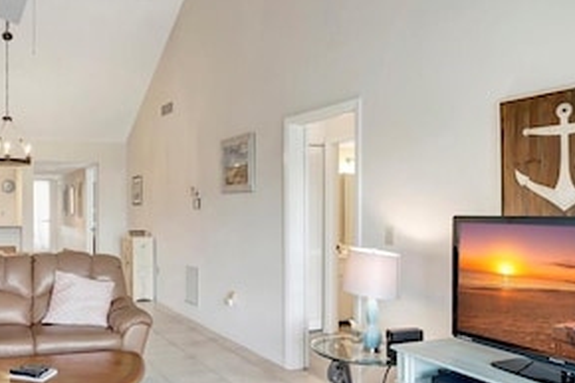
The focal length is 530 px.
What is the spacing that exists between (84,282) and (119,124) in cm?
444

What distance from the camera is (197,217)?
574cm

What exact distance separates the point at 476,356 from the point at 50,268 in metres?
2.92

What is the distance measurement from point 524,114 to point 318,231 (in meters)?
2.61

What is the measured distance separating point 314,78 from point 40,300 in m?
2.66

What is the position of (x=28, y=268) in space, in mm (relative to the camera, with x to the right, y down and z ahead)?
(-2025, 608, 3760)

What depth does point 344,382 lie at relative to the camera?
3.00 metres

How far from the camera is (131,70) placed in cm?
671

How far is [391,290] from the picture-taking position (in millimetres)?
3039

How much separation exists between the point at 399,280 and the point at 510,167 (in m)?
0.91

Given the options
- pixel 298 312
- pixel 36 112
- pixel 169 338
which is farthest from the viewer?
pixel 36 112

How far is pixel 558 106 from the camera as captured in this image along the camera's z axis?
2.70 metres

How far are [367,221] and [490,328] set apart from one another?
1.15m

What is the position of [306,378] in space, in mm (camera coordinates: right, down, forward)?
(103, 1451, 4204)

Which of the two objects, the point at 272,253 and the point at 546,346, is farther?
the point at 272,253

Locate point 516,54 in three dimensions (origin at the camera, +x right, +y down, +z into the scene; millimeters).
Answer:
(1017, -639, 2880)

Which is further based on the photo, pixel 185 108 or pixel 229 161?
pixel 185 108

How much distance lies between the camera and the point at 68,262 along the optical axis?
3.92m

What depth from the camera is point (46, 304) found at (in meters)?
3.68

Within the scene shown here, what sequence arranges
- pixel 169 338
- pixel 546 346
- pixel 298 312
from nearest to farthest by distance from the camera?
pixel 546 346, pixel 298 312, pixel 169 338

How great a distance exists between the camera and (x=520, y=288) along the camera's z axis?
2498 millimetres

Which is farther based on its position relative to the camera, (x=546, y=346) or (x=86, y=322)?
(x=86, y=322)

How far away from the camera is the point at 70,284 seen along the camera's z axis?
3701 millimetres
